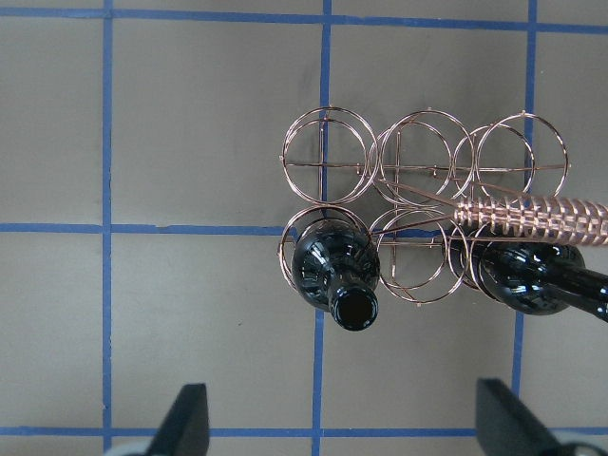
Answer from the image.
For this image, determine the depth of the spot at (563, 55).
508 mm
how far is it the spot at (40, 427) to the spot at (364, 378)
383 mm
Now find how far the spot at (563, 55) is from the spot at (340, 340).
420 mm
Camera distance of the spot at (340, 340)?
519 mm
